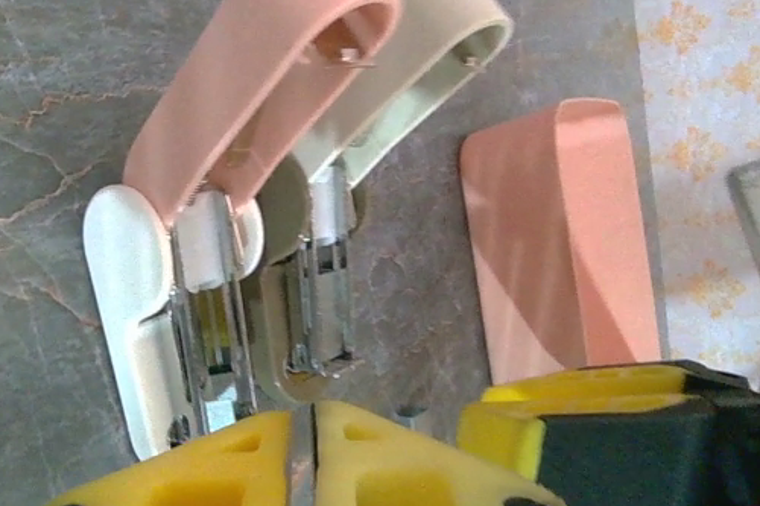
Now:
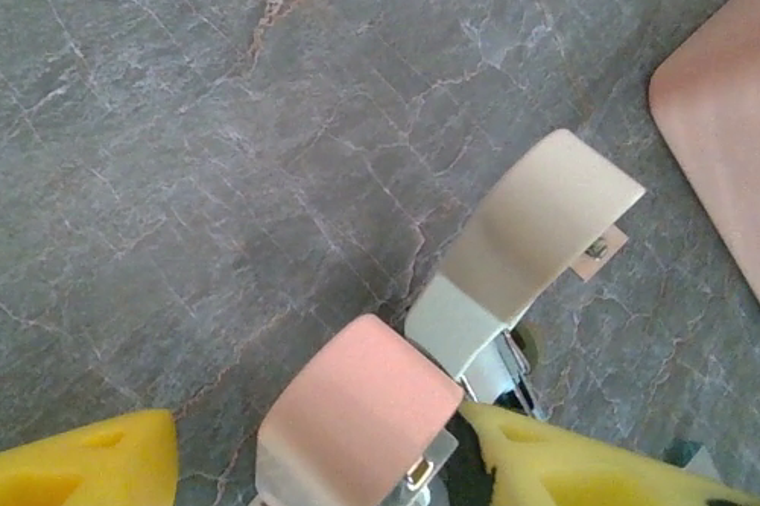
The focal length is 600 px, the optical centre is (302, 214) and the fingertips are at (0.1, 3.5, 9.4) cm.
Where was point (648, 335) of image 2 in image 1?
[415, 310]
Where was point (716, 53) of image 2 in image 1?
[515, 128]
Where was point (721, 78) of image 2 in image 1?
[515, 143]
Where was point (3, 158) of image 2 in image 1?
out of view
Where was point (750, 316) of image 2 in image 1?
[478, 346]
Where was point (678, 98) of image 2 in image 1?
[482, 151]
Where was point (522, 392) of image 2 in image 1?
[341, 251]
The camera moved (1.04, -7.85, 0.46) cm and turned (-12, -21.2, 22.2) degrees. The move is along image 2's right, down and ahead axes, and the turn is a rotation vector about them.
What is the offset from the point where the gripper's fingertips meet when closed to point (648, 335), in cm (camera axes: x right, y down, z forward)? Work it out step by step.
Match in image 1: (415, 310)
Lens distortion: small
Corrected for the turn = (415, 310) rotated by (12, 21.2, -22.2) degrees = (677, 85)
Shift in y = 85 - 335 = -250 px
Pixels from centre = 85 - 214 = -129 px
Depth = (focal length · move down - pixels from centre · move ahead) / shift = (600 · (-7.85) - (-129) · 0.46) / (-250) = (-4710 - (-59.34)) / (-250) = -4650.66 / (-250) = 18.6 cm
Right of the camera = (x - centre x) · depth / focal length = (648 - 302) · 18.6 / 600 = 10.7 cm
Down from the camera = (y - centre y) · depth / focal length = (335 - 214) · 18.6 / 600 = 3.8 cm
From the fingertips = (right, down, depth) - fingertips = (10.7, 3.8, 18.6) - (0.1, 3.5, 9.4) = (10.6, 0.3, 9.2) cm
Between the fingers? no
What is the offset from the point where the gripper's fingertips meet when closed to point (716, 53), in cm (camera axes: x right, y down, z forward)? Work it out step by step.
Match in image 1: (515, 128)
Lens distortion: small
Corrected for the turn = (515, 128) rotated by (12, 21.2, -22.2) degrees = (745, -194)
Shift in y = -194 - 53 = -247 px
Pixels from centre = -194 - 214 = -408 px
Depth = (focal length · move down - pixels from centre · move ahead) / shift = (600 · (-7.85) - (-408) · 0.46) / (-247) = (-4710 - (-187.68)) / (-247) = -4522.32 / (-247) = 18.3 cm
Right of the camera ≈ 12.8 cm
Down from the camera ≈ -5.0 cm
From the fingertips = (right, down, depth) - fingertips = (12.8, -5.0, 18.3) - (0.1, 3.5, 9.4) = (12.7, -8.5, 8.9) cm
Between the fingers? no
